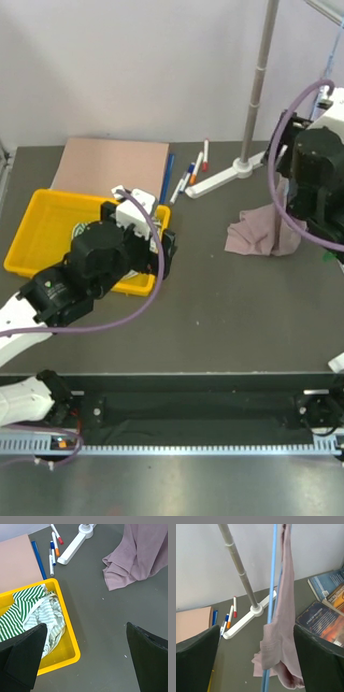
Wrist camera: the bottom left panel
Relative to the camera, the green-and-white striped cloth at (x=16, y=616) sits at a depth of 39.9cm.
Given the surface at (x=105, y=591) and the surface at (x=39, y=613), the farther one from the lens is the surface at (x=105, y=591).
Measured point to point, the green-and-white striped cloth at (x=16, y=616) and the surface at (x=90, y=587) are 24.6cm apart.
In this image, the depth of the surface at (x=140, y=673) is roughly 10.9cm.
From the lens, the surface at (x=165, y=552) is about 35.1cm away.
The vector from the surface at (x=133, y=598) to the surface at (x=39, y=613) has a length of 29.7cm.
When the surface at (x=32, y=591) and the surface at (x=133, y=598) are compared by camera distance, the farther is the surface at (x=133, y=598).
